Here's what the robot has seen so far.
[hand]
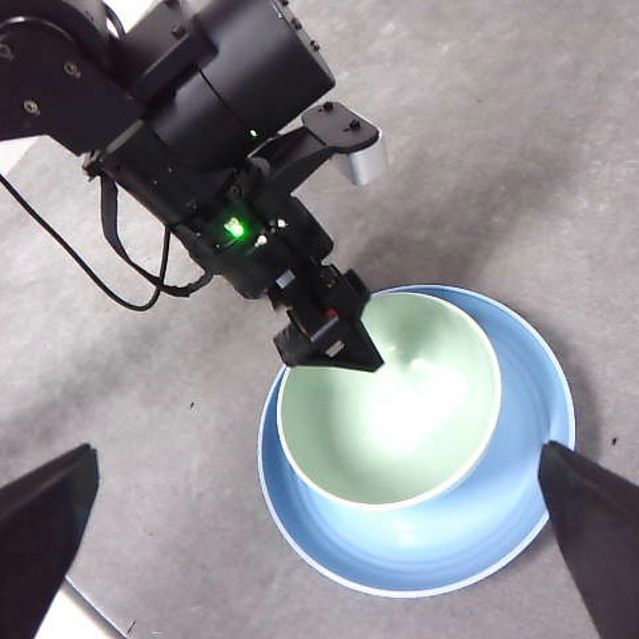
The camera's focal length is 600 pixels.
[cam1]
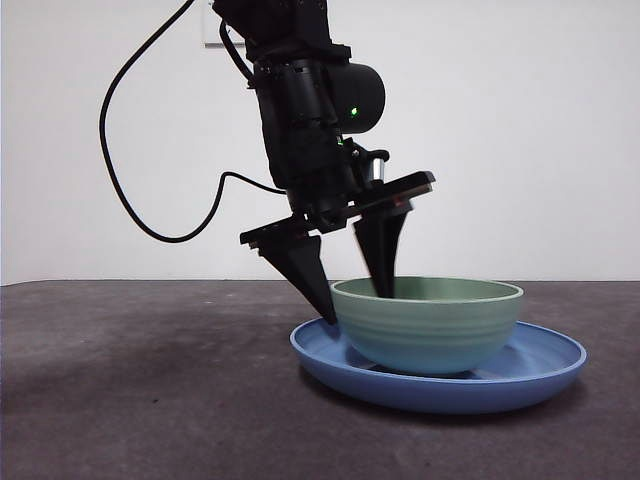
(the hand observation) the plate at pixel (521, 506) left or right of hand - right
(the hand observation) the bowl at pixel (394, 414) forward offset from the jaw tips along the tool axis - 24.2 centimetres
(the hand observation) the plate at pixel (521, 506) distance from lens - 33.5 centimetres
